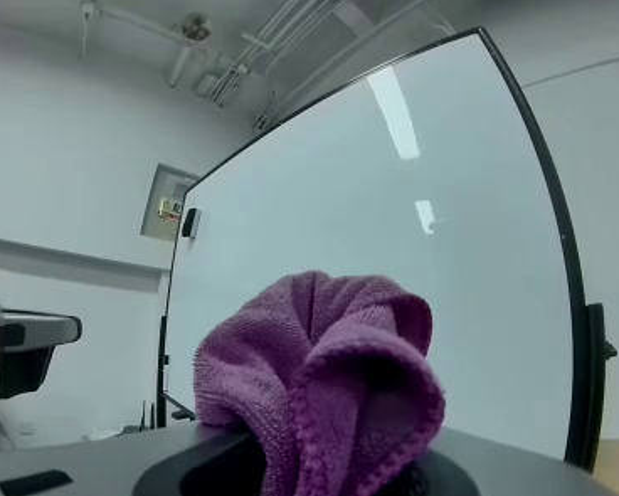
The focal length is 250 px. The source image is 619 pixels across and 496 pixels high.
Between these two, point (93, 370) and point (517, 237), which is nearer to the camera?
point (517, 237)

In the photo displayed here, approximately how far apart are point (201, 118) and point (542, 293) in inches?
97.22

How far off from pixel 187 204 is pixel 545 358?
1.211 meters

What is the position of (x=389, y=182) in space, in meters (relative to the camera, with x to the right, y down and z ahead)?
(0.146, -0.123, 0.457)

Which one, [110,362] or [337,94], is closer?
[337,94]

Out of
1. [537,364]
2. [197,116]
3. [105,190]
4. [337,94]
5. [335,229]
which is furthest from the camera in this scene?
[197,116]

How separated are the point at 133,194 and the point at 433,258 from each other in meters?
1.897

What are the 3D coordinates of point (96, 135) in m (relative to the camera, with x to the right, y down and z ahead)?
(-1.482, -0.839, 1.448)

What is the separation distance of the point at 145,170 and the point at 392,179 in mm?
1848

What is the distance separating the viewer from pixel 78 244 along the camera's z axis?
1284 millimetres

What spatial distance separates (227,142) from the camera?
2174mm

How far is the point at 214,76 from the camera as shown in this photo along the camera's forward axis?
1.908 meters

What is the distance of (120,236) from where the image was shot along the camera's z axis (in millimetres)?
1474

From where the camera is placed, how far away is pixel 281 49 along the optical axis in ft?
5.769

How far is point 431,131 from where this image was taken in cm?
42.5

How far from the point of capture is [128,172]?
157.3 centimetres

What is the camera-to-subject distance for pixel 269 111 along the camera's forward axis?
7.567 ft

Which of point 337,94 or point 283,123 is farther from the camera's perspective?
point 283,123

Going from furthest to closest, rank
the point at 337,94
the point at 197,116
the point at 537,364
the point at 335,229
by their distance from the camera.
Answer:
the point at 197,116 → the point at 337,94 → the point at 335,229 → the point at 537,364

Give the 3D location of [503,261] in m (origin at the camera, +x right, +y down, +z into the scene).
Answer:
(0.265, 0.011, 0.297)

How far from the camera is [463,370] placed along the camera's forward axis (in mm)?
291

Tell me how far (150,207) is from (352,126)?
1.645 metres

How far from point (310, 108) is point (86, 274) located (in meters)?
1.679
